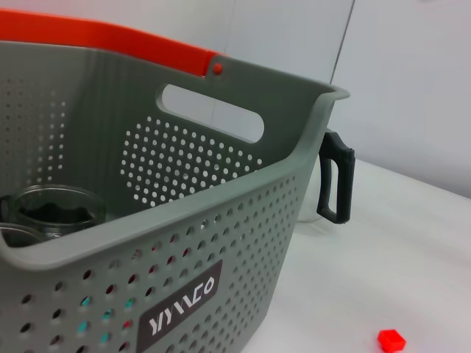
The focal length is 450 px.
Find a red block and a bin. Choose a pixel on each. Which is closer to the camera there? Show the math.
Red block: pixel (391, 340), depth ~ 35.7 cm
Bin: pixel (243, 220), depth ~ 23.0 cm
Comparison: 23.0 < 35.7
Closer: bin
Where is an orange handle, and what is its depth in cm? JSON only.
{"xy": [110, 40], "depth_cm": 41.5}
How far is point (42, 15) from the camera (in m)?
0.366
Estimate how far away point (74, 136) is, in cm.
42.9
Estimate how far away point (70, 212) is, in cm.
40.7
